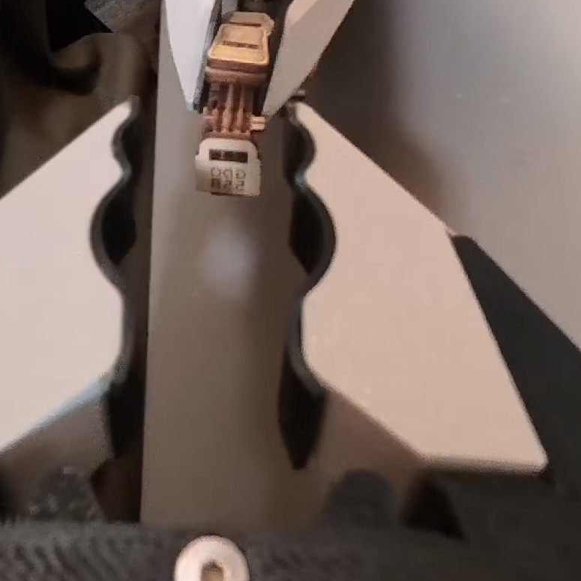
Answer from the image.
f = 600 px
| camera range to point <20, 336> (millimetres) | 75 |
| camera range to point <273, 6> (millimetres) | 188 |
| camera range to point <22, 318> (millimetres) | 77 |
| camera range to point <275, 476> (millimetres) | 190 |
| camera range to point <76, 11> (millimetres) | 368 |
